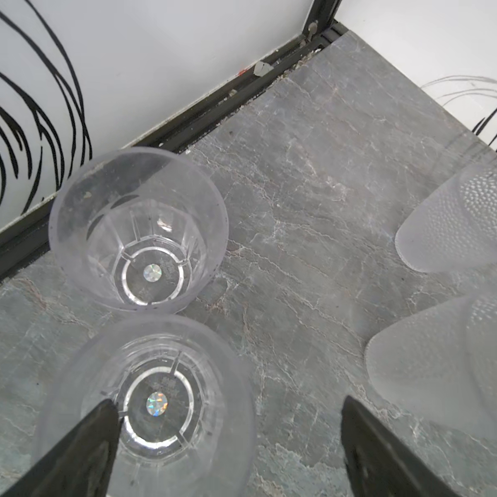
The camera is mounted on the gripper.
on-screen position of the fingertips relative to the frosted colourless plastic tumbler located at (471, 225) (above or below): below
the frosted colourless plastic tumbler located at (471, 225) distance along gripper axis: 12.9 centimeters
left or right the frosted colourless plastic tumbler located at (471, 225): right
